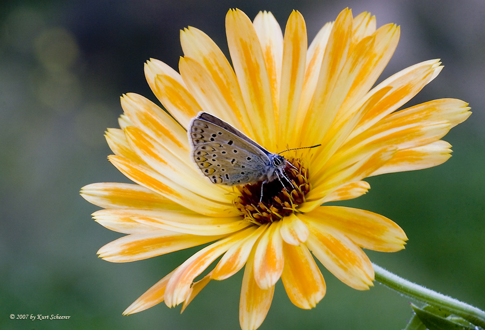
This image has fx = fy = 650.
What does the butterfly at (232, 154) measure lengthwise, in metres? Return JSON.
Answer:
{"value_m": 0.019}
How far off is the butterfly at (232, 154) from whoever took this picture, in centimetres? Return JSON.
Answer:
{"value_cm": 10.1}
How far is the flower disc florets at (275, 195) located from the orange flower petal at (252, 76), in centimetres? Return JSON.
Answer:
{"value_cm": 2.0}
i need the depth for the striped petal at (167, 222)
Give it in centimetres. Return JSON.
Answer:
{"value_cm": 9.2}
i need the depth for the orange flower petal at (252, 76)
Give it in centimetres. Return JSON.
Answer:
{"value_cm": 10.4}
